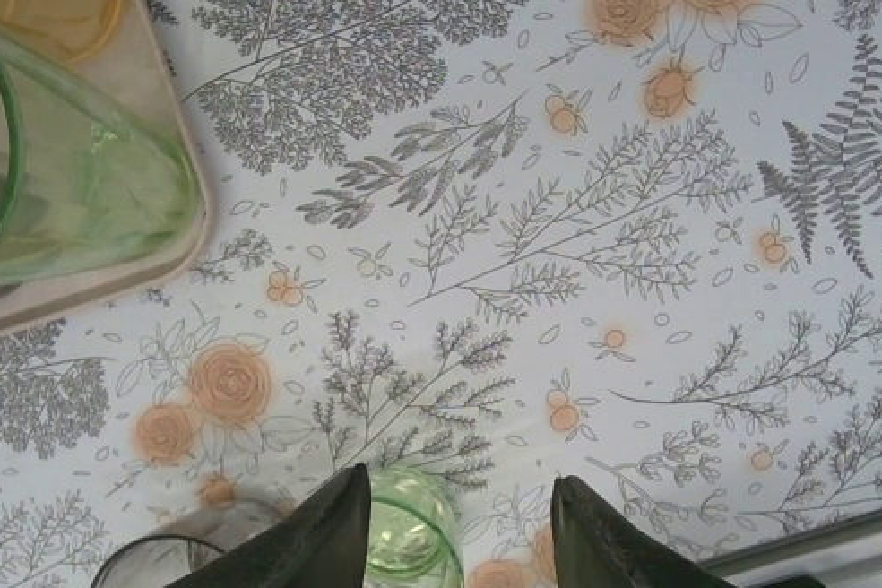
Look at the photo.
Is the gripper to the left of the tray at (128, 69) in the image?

no

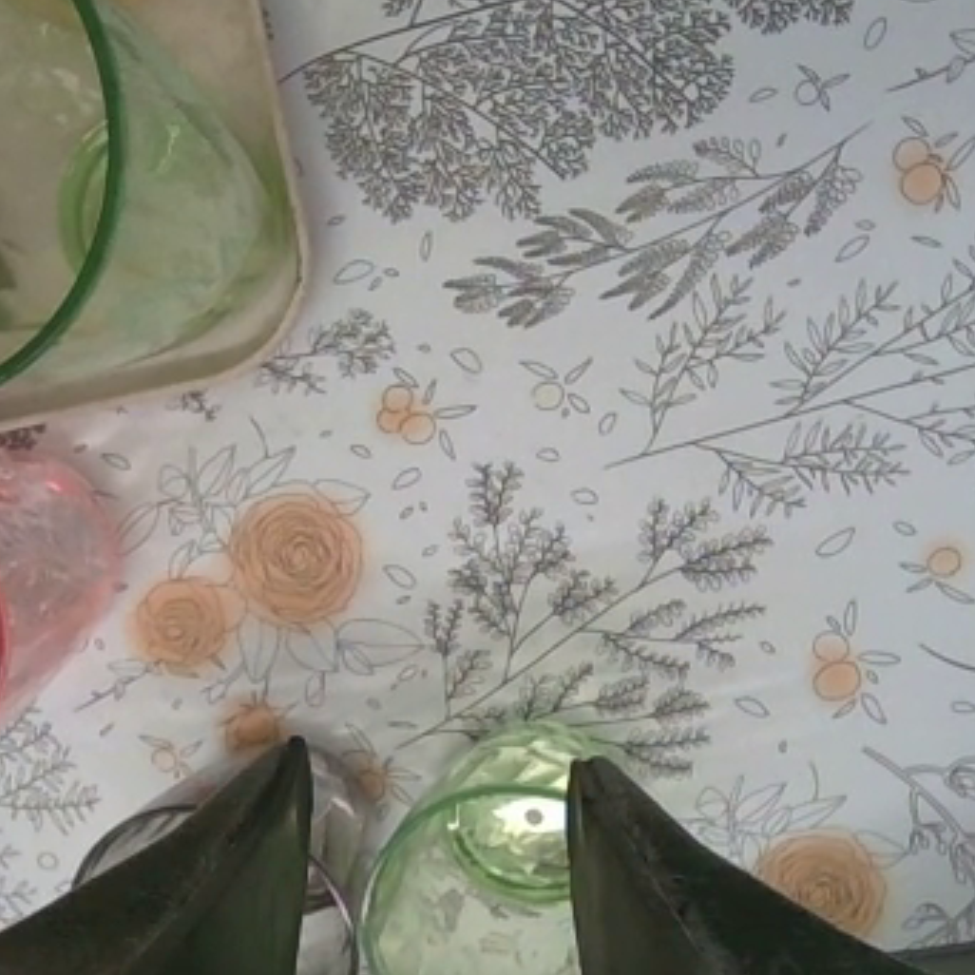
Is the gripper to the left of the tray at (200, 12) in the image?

no

